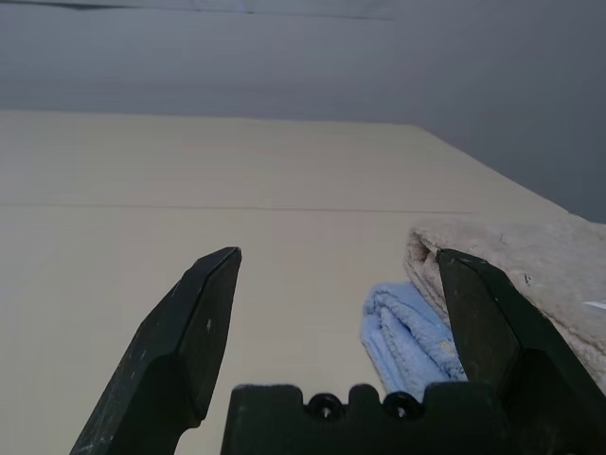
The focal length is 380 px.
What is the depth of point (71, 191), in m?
0.442
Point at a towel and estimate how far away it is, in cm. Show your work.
Location: (407, 340)
Edge pixels: (371, 357), (442, 322)
Apparent size = √((442 − 371)² + (357 − 322)²) = 79 px
Actual size ≈ 4.4 cm
Depth = focal length × actual size / apparent size = 380 × 4.4 / 79 = 21.2 cm
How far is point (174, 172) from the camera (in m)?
0.519
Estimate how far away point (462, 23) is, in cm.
85.7
